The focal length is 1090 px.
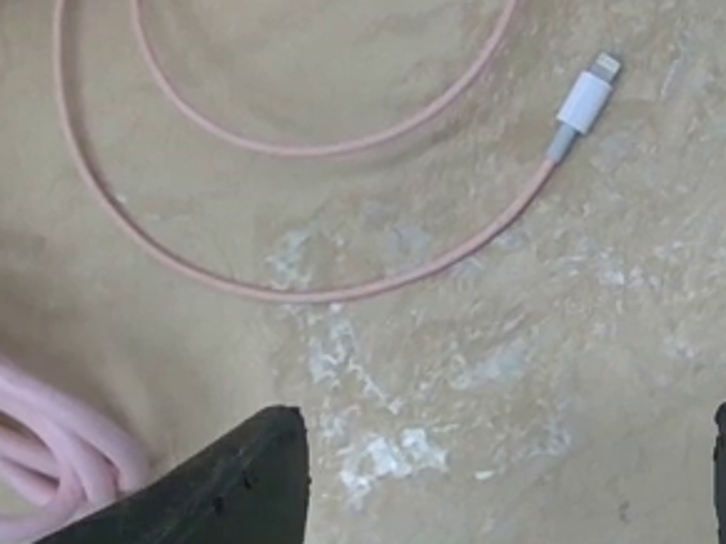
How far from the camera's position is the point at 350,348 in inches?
11.44

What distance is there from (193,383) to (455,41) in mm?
117

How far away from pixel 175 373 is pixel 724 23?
0.173 meters

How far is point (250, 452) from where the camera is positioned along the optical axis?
0.403 ft

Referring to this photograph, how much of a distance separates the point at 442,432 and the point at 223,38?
0.412 feet

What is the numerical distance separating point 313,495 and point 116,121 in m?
0.120

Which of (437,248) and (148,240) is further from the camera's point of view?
(148,240)

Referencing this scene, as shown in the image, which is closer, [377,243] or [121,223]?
[377,243]

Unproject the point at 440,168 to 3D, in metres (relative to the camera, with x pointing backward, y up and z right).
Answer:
(-0.285, 0.027, 0.021)

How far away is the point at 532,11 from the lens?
0.916ft

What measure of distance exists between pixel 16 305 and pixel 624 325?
175 mm

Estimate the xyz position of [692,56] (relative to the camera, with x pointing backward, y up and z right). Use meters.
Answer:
(-0.264, 0.054, 0.083)

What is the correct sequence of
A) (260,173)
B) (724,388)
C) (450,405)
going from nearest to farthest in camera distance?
(724,388)
(450,405)
(260,173)

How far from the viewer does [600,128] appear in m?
0.271

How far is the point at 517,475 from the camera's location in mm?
273

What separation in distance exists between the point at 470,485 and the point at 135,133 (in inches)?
5.39

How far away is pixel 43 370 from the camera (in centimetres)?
32.3

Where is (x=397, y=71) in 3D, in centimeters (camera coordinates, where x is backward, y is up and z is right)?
(-29.1, 5.4, 1.0)

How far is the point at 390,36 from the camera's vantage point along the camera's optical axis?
0.293 meters

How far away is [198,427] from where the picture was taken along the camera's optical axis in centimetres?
30.5

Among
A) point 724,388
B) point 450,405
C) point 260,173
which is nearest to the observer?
point 724,388

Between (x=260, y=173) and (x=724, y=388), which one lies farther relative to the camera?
(x=260, y=173)

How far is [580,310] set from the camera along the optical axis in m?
0.270
